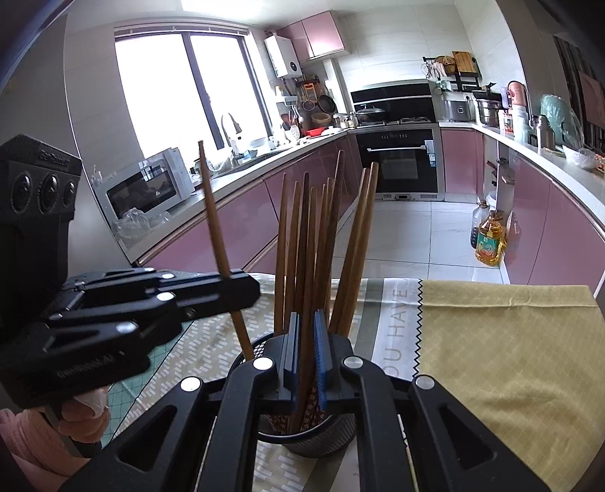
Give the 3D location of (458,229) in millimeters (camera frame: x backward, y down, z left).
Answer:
(-1545, -263, -1227)

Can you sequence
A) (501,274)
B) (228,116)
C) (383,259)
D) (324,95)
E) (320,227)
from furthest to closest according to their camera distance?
(324,95)
(383,259)
(228,116)
(501,274)
(320,227)

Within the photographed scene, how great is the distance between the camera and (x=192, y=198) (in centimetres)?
88.1

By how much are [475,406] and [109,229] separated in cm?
76.9

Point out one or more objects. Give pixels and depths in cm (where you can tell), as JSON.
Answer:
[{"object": "oven", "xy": [397, 159], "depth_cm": 192.9}, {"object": "microwave", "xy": [148, 186], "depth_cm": 73.5}, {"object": "chopstick", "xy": [304, 265], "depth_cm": 15.5}, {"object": "black mesh utensil holder", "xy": [321, 435]}, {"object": "yellow cloth", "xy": [511, 341]}]

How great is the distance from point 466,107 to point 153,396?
103.08 inches

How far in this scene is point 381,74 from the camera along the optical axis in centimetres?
181.9

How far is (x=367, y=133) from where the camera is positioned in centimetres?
190.0

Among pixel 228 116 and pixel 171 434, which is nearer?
pixel 171 434

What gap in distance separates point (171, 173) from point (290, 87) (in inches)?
78.22

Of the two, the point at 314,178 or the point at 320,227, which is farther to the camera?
the point at 314,178

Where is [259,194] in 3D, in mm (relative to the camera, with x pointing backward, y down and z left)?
(-1077, -327, 212)

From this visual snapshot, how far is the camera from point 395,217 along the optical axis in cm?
194.2

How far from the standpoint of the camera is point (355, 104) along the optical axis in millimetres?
2100

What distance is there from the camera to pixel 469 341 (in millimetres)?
196

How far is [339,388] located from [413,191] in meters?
2.37

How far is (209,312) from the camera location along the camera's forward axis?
0.11 metres

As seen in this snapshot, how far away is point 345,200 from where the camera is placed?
2059mm
